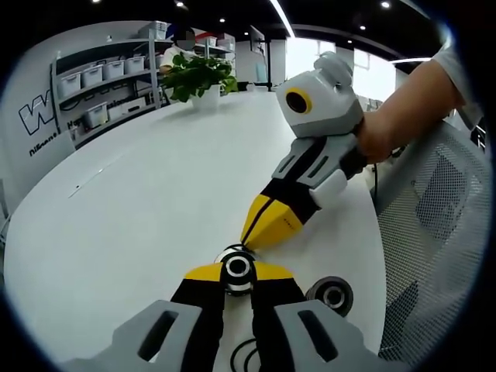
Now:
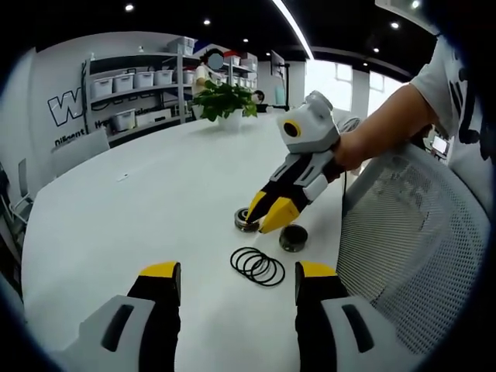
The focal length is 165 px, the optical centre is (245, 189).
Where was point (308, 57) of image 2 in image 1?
[288, 35]
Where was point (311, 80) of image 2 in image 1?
[292, 58]
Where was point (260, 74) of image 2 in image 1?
[238, 53]
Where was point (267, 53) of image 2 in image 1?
[245, 33]
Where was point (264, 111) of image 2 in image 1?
[245, 89]
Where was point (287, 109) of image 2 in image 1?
[269, 86]
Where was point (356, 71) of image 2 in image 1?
[340, 48]
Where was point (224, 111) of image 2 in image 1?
[198, 88]
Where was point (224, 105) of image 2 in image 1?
[197, 81]
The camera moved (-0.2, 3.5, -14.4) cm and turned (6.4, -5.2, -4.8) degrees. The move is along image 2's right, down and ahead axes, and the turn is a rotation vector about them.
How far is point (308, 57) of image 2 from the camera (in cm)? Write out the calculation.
In image 1: (288, 35)
Lens distortion: too large to triangulate
Depth by eye ≈ 376.6 cm
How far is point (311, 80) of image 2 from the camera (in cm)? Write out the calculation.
In image 1: (292, 58)
Lens distortion: too large to triangulate
Depth by eye ≈ 412.2 cm
